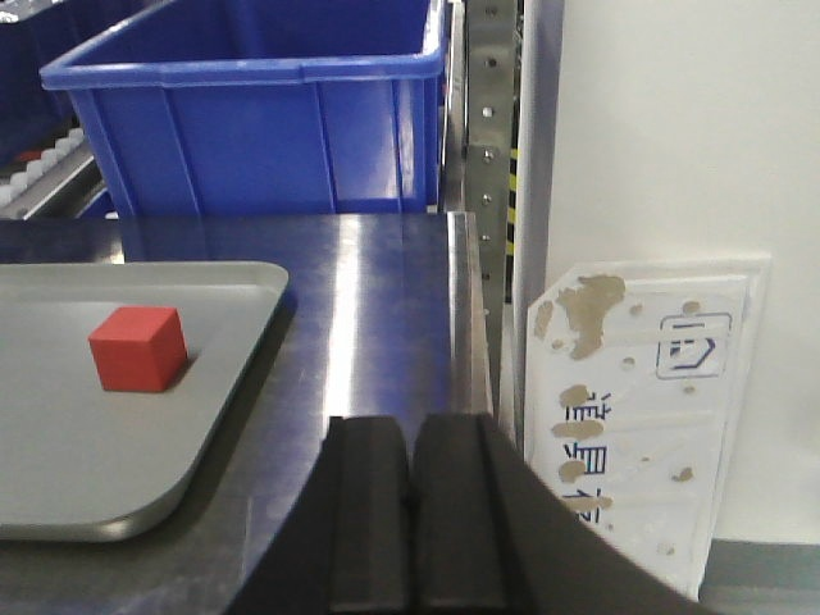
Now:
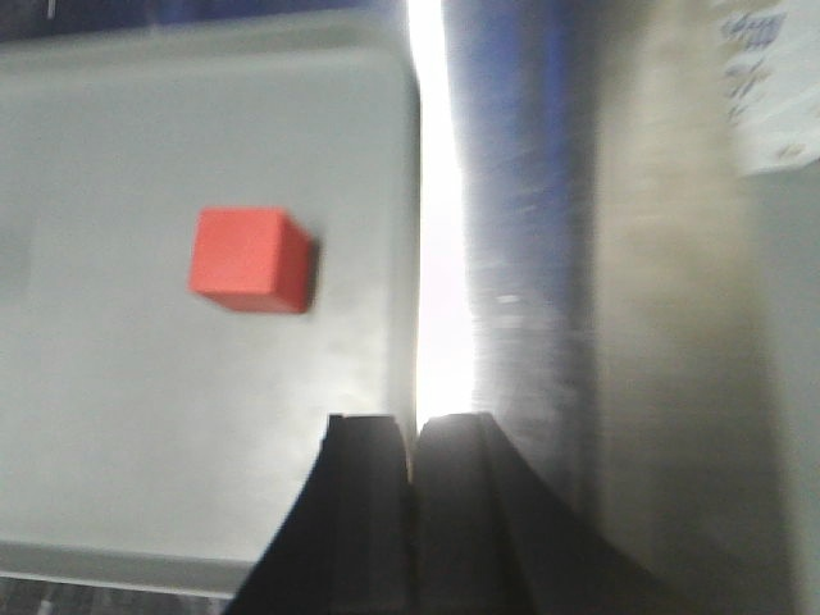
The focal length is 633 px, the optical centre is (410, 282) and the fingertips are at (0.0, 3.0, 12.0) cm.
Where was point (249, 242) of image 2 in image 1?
[144, 321]
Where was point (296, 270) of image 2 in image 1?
[168, 359]
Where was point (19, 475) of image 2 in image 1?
out of view
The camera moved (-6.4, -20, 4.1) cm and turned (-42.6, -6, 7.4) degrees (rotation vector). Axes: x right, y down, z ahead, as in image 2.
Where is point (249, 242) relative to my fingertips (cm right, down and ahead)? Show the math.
Match in image 1: (144, 321)
Lens distortion: small
Without the rotation = (144, 321) rotated by (42.6, 6, -7.4) degrees = (139, -176)
Disparity in y = -176 - 242 = -418 px
Pixels from centre = -176 - 282 = -458 px
Depth = (focal length * move down - pixels from centre * move ahead) / disparity = (633 * (-20) - (-458) * 4.1) / (-418) = (-12660 - (-1877.8)) / (-418) = -10782.2 / (-418) = 25.8 cm
Right of the camera = (x - centre x) * depth / focal length = (249 - 410) * 25.8 / 633 = -6.6 cm
Down from the camera = (y - centre y) * depth / focal length = (242 - 282) * 25.8 / 633 = -1.6 cm
From the fingertips = (right, down, depth) - fingertips = (-6.6, -1.6, 25.8) - (0.0, 3.0, 12.0) = (-6.6, -4.6, 13.8) cm
Between the fingers? no
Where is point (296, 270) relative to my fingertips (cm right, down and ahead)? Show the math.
Match in image 1: (168, 359)
Lens distortion: small
Without the rotation = (168, 359) rotated by (42.6, 6, -7.4) degrees = (184, -128)
Disparity in y = -128 - 270 = -398 px
Pixels from centre = -128 - 282 = -410 px
Depth = (focal length * move down - pixels from centre * move ahead) / disparity = (633 * (-20) - (-410) * 4.1) / (-398) = (-12660 - (-1681)) / (-398) = -10979 / (-398) = 27.6 cm
Right of the camera = (x - centre x) * depth / focal length = (296 - 410) * 27.6 / 633 = -5.0 cm
Down from the camera = (y - centre y) * depth / focal length = (270 - 282) * 27.6 / 633 = -0.5 cm
From the fingertips = (right, down, depth) - fingertips = (-5.0, -0.5, 27.6) - (0.0, 3.0, 12.0) = (-5.0, -3.5, 15.6) cm
Between the fingers? no
